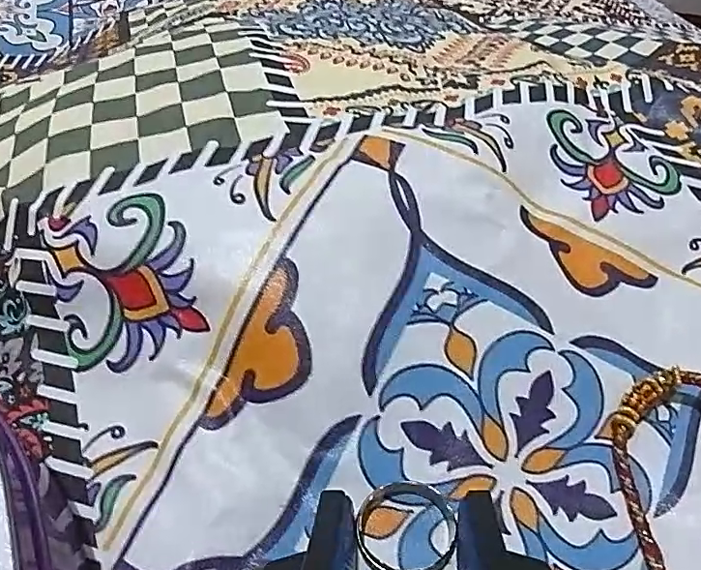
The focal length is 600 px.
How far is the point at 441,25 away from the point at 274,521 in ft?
0.75

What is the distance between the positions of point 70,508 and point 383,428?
0.248 feet

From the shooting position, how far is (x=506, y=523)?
0.12m

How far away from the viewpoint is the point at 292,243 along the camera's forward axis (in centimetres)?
14.3

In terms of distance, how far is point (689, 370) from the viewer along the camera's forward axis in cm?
13.4

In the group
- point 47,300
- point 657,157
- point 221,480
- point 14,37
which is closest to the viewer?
point 221,480

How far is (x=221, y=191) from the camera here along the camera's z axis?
0.15m

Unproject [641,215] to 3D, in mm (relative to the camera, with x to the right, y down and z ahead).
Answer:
(84, -22, 159)

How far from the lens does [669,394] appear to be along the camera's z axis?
0.13m

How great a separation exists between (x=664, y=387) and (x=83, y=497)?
0.14 metres

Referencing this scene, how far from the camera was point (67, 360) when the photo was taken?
14.0cm

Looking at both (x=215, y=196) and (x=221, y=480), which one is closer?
(x=221, y=480)

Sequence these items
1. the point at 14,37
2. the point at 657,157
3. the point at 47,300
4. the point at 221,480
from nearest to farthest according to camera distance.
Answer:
1. the point at 221,480
2. the point at 47,300
3. the point at 657,157
4. the point at 14,37

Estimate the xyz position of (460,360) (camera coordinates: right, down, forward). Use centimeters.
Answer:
(2.6, 1.7, 13.6)

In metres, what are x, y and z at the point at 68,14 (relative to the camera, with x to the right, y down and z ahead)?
(-0.235, -0.228, 0.416)

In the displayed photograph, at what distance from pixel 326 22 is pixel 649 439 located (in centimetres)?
21.4

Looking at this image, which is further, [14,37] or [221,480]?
[14,37]

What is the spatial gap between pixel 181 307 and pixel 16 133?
10.1 centimetres

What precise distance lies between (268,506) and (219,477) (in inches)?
0.50

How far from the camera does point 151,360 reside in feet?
0.45

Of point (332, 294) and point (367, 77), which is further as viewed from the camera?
point (367, 77)

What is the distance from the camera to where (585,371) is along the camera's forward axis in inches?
5.37

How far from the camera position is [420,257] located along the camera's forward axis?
146 millimetres
